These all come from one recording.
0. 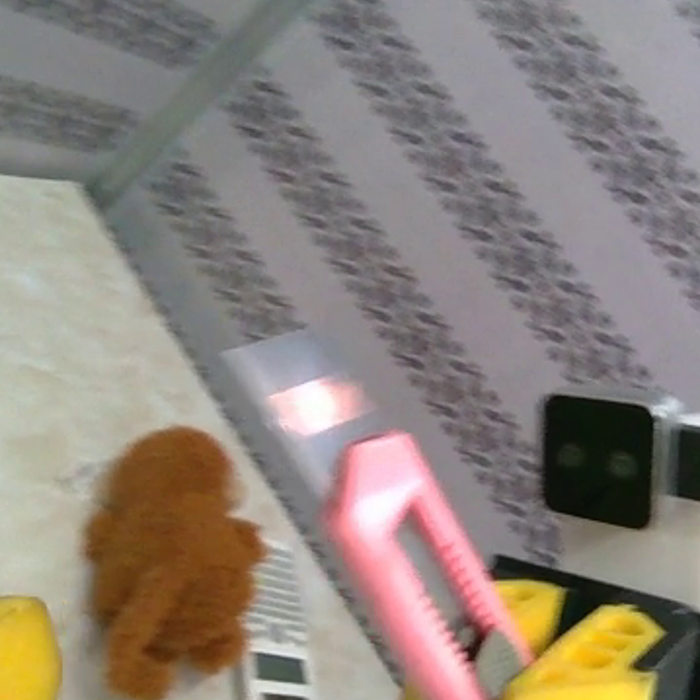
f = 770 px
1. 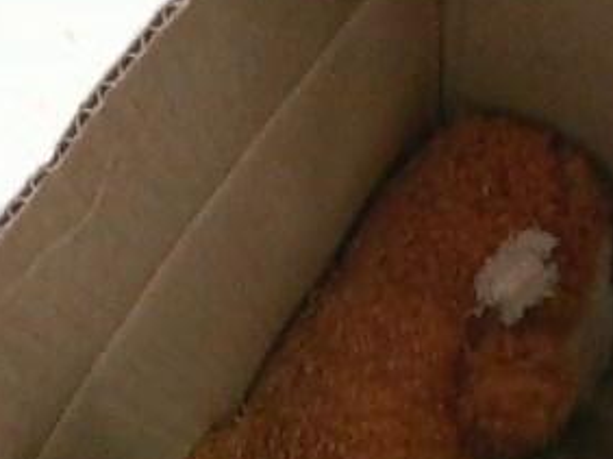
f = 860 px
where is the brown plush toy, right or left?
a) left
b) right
b) right
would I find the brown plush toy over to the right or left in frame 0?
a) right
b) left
b) left
